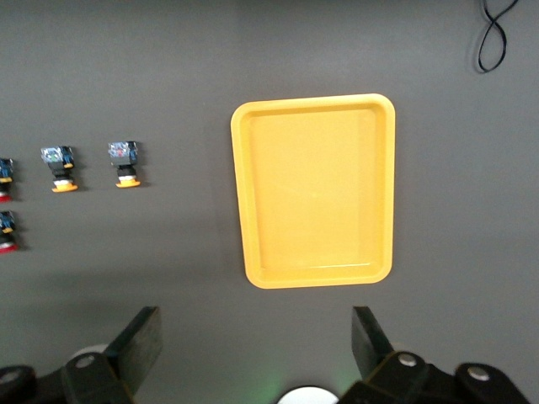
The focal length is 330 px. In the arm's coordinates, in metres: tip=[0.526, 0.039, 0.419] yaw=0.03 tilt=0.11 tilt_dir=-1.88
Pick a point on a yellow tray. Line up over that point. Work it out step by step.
Yellow tray: pixel (315, 157)
Where the gripper would land: (272, 183)
Gap right in the image ~ 0.074 m
Gap up in the image ~ 0.046 m
Image right, in the arm's axes = (cos(yaw), sin(yaw)) = (cos(0.03), sin(0.03)) = (1.000, 0.030)
Image up, in the arm's axes = (-sin(yaw), cos(yaw)) = (-0.030, 1.000)
Move = gap right * image right + gap up * image up = 0.074 * (1.000, 0.030) + 0.046 * (-0.030, 1.000) = (0.073, 0.048) m
Target = tip + move = (0.526, 0.039) + (0.073, 0.048) = (0.599, 0.087) m
Length of the move = sqrt(0.073**2 + 0.048**2) = 0.087 m
Lined up to begin with (within 0.02 m)? 0.087 >= 0.02, so no
